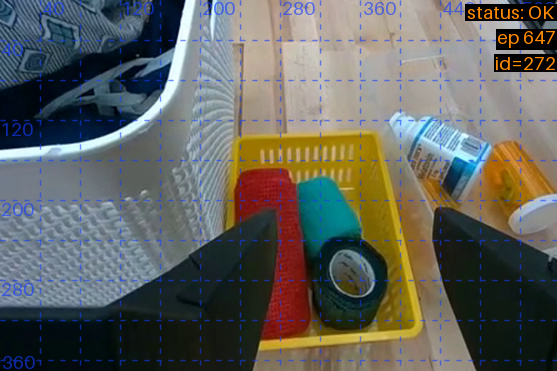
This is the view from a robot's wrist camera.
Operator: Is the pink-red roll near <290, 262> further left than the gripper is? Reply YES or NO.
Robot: YES
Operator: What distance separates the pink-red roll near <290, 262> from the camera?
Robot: It's about 0.259 meters away.
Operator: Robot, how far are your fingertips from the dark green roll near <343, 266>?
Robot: Estimated at 0.165 meters.
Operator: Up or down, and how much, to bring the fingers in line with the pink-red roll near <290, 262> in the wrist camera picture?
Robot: I'd say 0.099 meters down.
